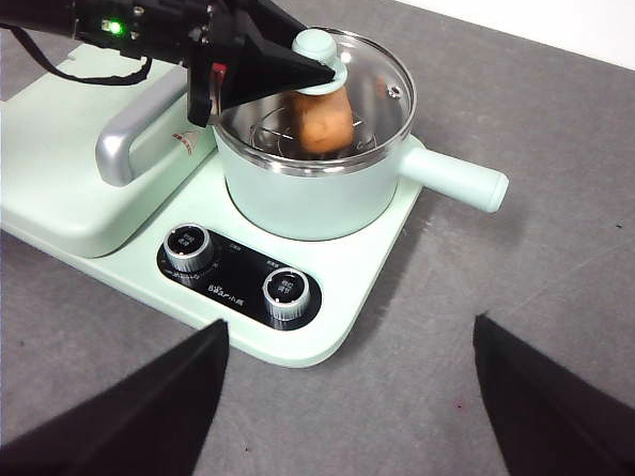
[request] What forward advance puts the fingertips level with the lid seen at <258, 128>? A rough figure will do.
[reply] 31 cm from the fingertips.
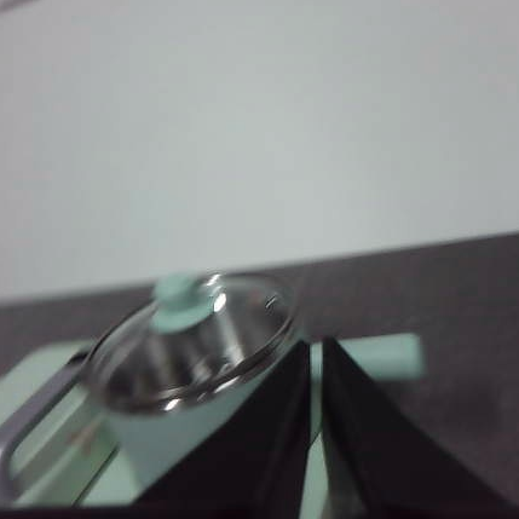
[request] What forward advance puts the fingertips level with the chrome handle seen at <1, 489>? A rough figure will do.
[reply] 17 cm from the fingertips.
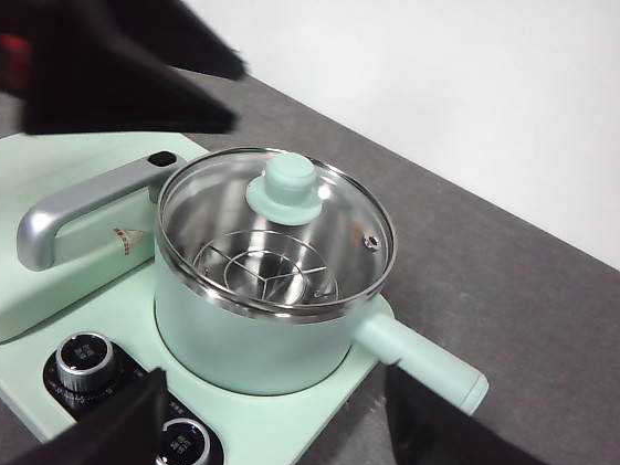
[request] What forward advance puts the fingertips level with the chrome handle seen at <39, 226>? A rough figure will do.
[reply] 20 cm from the fingertips.
